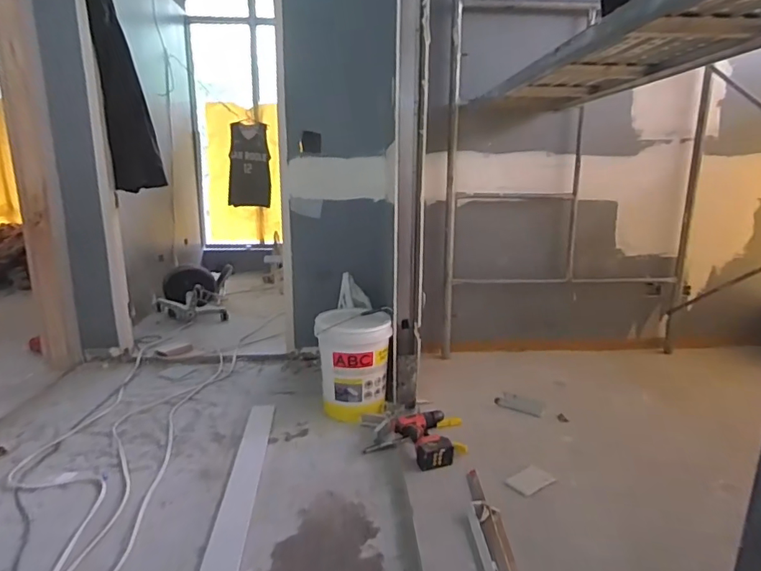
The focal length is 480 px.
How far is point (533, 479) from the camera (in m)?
1.415
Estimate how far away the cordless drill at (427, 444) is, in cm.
160.3
